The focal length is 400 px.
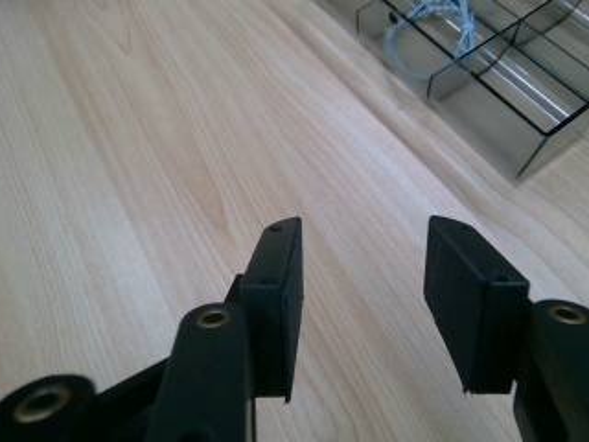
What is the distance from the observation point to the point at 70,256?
204mm

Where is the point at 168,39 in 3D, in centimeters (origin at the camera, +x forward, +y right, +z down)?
(25.7, -7.8, -11.4)

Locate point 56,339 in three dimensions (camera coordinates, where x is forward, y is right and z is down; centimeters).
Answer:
(18.8, -10.6, 5.3)

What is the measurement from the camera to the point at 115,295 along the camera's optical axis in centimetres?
19.2

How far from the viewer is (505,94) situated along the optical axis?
0.21 m

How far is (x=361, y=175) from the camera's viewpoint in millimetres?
199

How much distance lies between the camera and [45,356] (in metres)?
0.18

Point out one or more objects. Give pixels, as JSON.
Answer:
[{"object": "pale coiled cord", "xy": [433, 23]}]

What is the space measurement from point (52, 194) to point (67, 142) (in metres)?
0.03

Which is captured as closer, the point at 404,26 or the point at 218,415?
the point at 218,415

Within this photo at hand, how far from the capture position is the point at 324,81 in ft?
0.75

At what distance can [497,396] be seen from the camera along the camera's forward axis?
15.0 cm

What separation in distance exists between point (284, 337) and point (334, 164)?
0.14 metres

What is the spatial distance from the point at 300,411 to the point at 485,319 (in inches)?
4.46

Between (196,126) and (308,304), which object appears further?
(196,126)

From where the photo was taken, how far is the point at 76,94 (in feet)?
0.81

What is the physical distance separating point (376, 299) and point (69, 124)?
0.649 feet

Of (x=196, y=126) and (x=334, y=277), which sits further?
(x=196, y=126)
